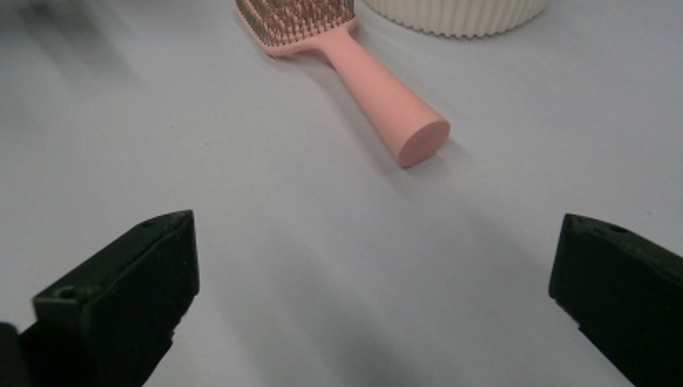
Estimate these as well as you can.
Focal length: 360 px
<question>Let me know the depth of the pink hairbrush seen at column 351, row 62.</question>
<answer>8.0 inches.</answer>
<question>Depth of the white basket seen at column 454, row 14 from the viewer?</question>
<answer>8.9 inches.</answer>
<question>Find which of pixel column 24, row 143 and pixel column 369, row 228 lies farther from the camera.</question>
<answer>Pixel column 24, row 143.</answer>
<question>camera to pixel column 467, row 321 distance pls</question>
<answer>5.7 inches.</answer>
